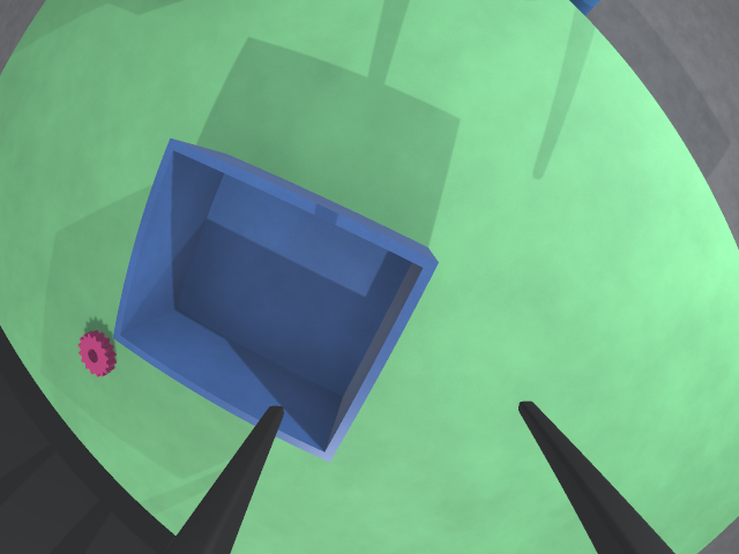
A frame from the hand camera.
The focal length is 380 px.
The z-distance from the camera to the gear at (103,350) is 26 centimetres.
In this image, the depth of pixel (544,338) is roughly 24 centimetres.
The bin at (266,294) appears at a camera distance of 25 centimetres.
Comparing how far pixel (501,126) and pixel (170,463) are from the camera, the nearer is pixel (501,126).
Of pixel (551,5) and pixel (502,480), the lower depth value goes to pixel (551,5).
